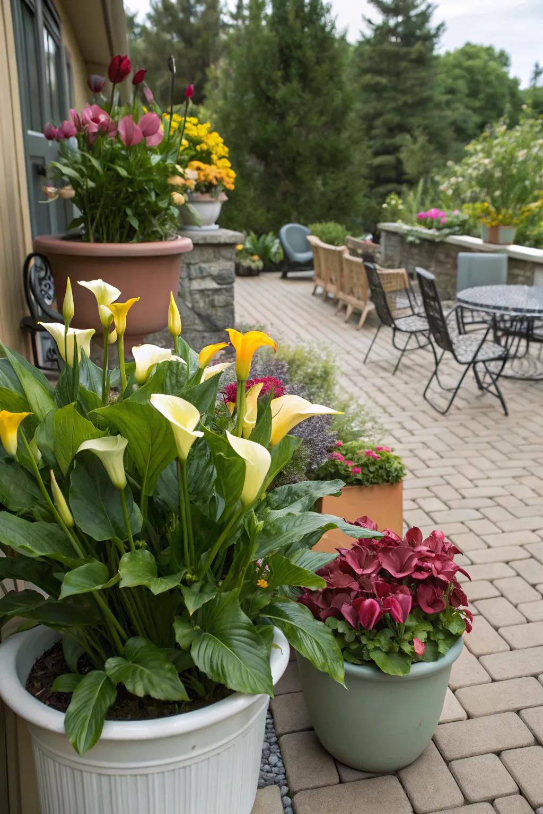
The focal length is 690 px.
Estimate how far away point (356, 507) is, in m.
2.73
